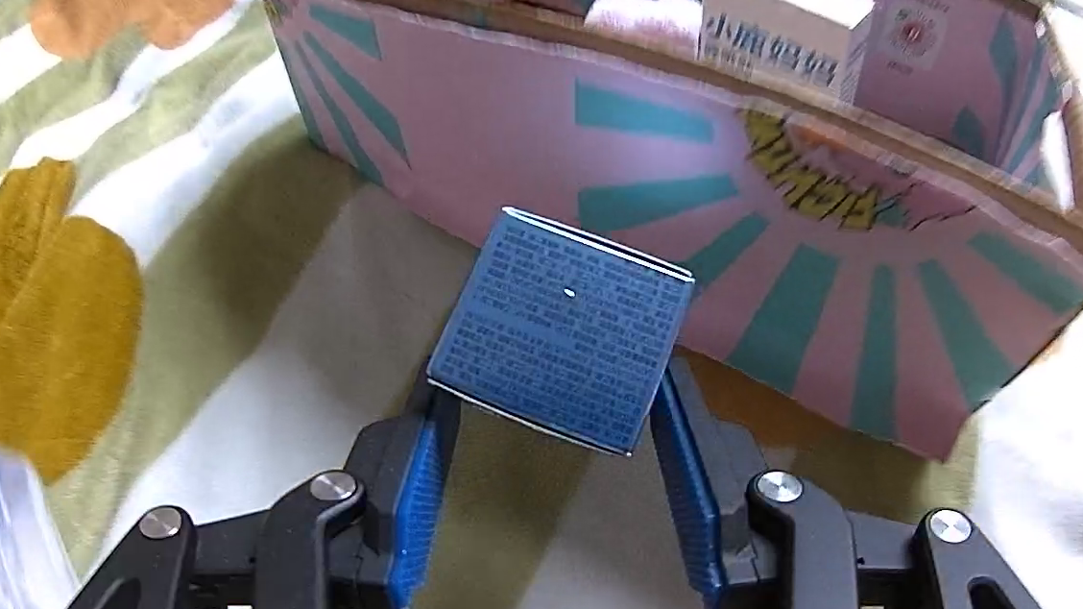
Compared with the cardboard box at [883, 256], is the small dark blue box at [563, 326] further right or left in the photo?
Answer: left
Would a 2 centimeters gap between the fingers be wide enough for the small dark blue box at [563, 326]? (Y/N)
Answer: N
